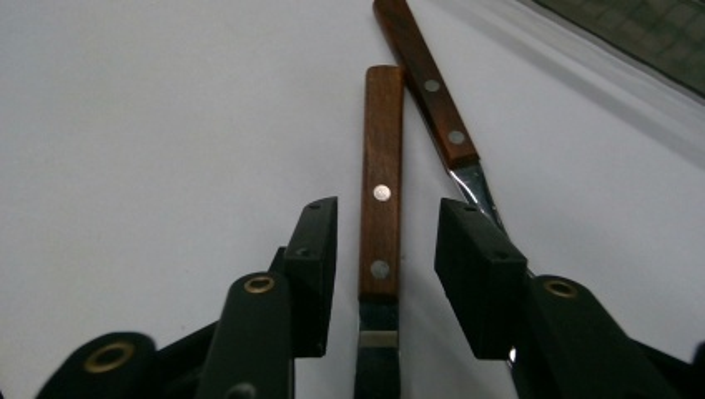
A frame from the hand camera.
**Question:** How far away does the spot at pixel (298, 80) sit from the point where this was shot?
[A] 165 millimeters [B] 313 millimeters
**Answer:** A

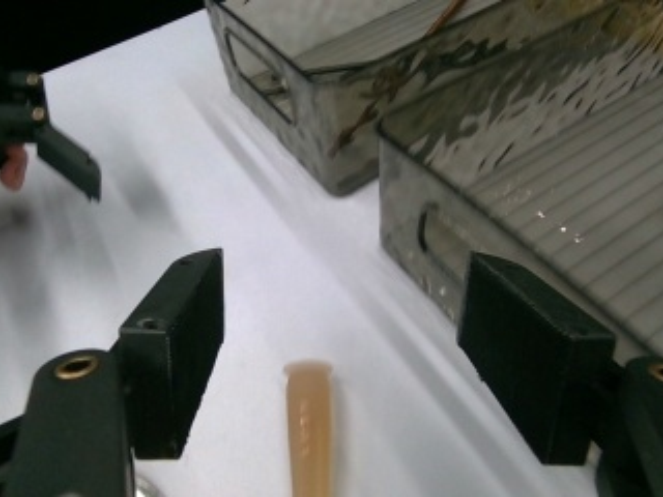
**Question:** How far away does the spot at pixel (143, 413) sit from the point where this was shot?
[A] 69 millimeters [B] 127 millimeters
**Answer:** A

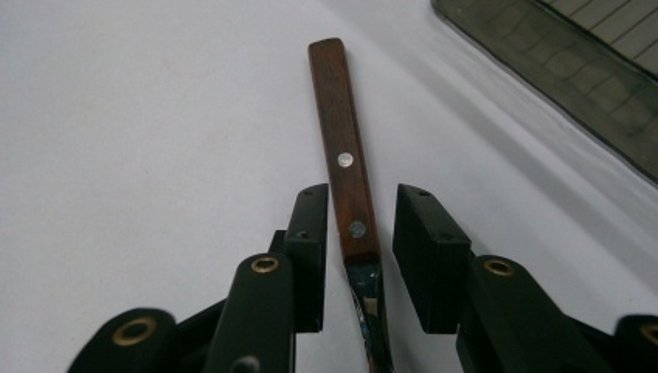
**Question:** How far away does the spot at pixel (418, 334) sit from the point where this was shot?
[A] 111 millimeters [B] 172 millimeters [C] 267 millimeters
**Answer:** A

